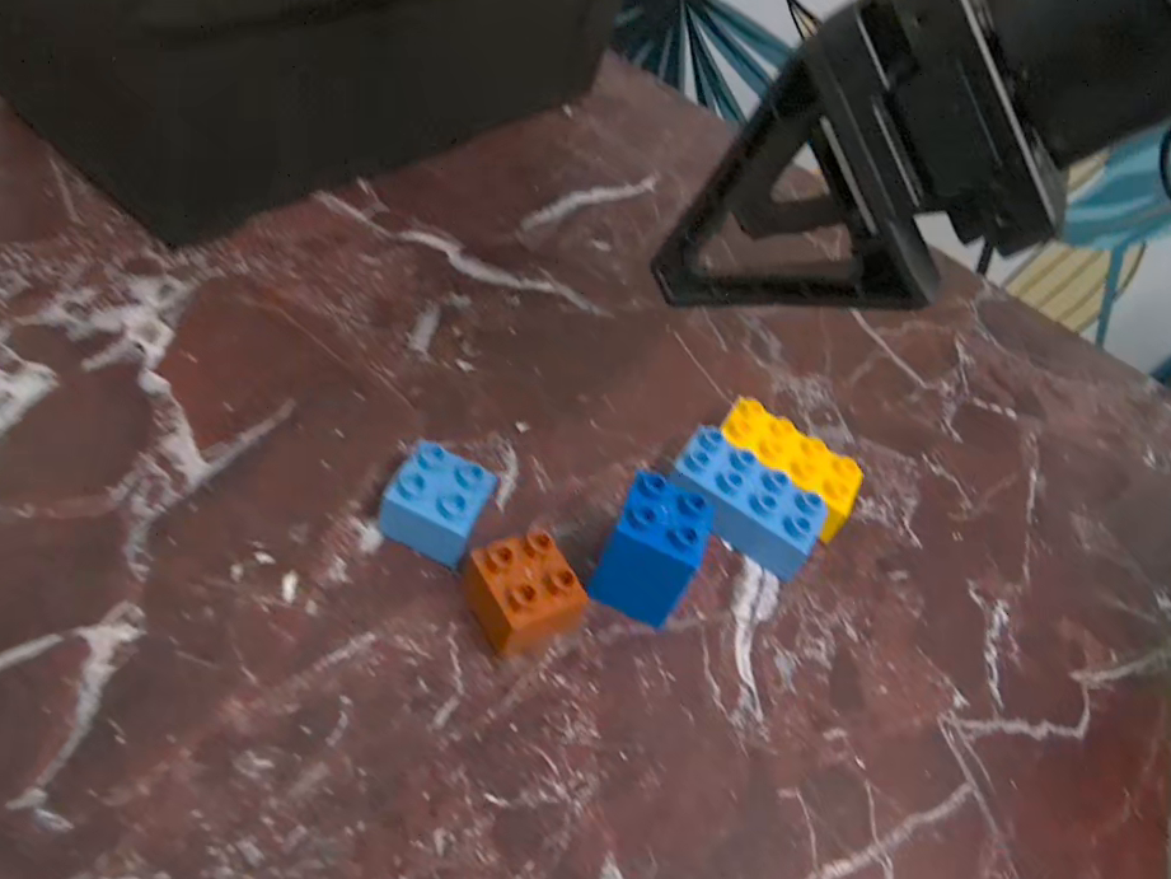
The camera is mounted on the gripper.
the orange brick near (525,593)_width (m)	0.036
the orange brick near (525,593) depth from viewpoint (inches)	11.6
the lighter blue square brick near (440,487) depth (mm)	314
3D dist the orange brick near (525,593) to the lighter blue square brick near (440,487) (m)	0.050
